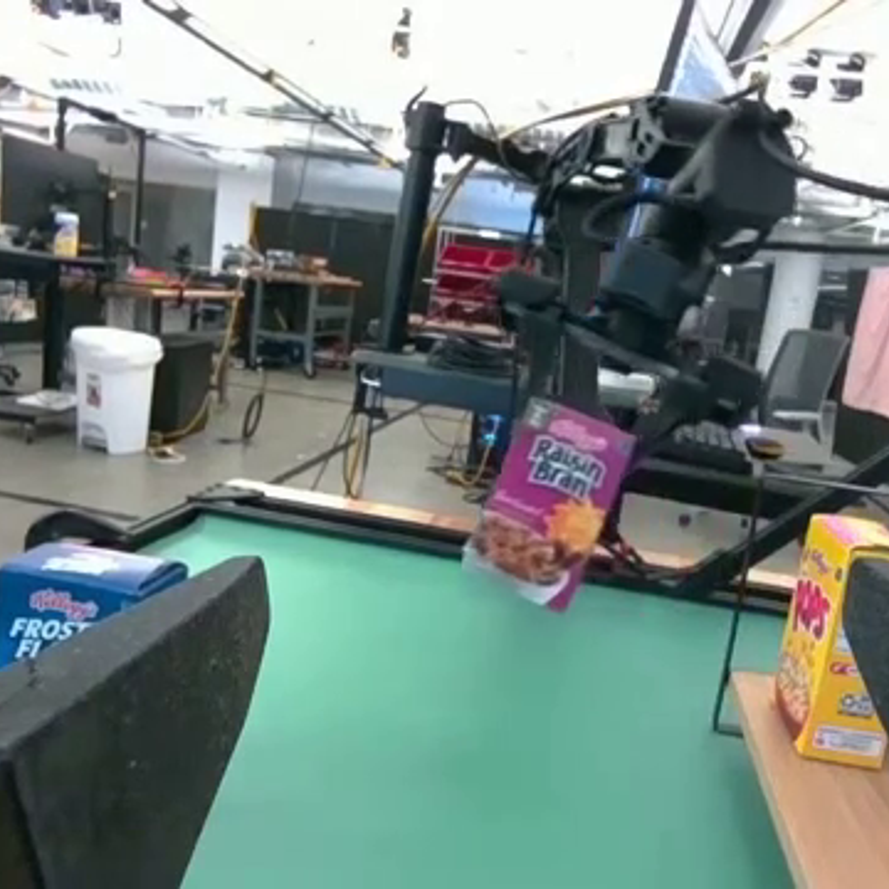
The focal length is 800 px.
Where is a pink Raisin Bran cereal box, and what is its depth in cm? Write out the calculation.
Position in the image: (539, 529)
Opposite edges: (514, 585), (584, 417)
Apparent span = √((584 - 514)² + (585 - 417)²) = 182 px
Actual span ≈ 11.5 cm
Distance = focal length × actual span / apparent span = 800 × 11.5 / 182 = 50.5 cm
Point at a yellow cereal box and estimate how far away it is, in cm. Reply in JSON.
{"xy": [823, 702], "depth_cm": 43.8}
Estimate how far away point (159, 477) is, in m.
4.252
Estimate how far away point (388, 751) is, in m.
0.475
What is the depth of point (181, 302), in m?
5.276
